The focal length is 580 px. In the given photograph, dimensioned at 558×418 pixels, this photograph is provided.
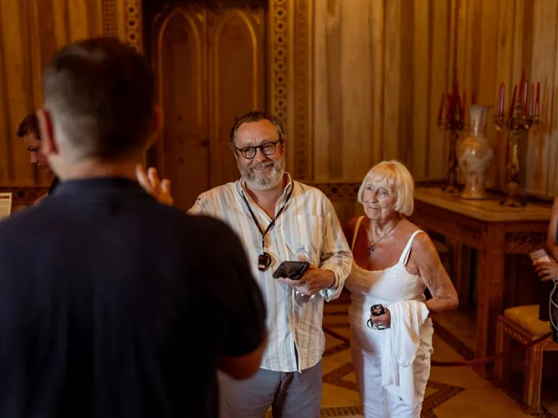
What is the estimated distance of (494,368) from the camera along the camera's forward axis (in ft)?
13.3

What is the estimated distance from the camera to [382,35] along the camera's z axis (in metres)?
5.91

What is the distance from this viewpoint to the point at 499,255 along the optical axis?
3882mm

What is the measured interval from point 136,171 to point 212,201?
1.26 m

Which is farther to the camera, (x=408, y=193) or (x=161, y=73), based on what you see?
(x=161, y=73)

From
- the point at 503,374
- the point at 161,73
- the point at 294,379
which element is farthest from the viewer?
the point at 161,73

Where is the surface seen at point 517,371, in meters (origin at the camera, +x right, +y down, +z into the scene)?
(1.69, 1.16, 4.18)

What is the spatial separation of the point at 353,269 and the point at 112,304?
177 cm

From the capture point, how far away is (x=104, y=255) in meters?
0.89

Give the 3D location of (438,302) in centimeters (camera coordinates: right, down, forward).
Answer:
(68, 40, 248)

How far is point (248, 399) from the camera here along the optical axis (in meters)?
2.17

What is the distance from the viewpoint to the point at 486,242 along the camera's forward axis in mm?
3912

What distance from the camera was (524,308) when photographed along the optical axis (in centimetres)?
378

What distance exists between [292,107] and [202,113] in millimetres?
1009

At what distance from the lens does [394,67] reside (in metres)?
5.96

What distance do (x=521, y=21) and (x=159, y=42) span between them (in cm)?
353

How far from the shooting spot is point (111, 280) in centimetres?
90

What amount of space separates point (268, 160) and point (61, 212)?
136cm

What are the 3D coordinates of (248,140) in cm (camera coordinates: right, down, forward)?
(-12, -26, 222)

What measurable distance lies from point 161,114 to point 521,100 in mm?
3827

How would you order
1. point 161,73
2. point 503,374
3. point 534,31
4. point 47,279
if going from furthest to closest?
1. point 161,73
2. point 534,31
3. point 503,374
4. point 47,279

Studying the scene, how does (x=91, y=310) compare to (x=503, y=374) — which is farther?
(x=503, y=374)

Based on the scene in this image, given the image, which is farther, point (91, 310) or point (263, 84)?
point (263, 84)
